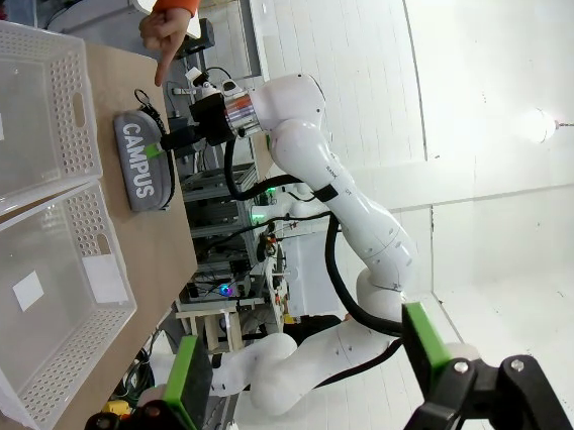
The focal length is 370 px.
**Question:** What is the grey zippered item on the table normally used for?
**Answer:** Holding pens and small items

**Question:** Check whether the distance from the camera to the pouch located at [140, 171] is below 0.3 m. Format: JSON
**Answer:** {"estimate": false}

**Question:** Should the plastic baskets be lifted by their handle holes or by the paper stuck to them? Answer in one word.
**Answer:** Holes

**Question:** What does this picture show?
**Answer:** A white robot arm reaches its gripper to a grey case on a table beside two plastic baskets, while a person's hand points nearby.

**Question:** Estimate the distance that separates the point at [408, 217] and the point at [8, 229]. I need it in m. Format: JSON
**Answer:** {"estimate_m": 4.17}

